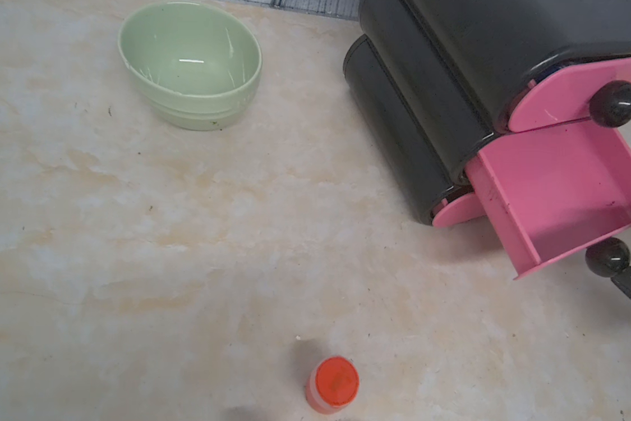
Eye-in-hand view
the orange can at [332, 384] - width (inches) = 1.5
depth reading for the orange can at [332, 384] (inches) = 9.8
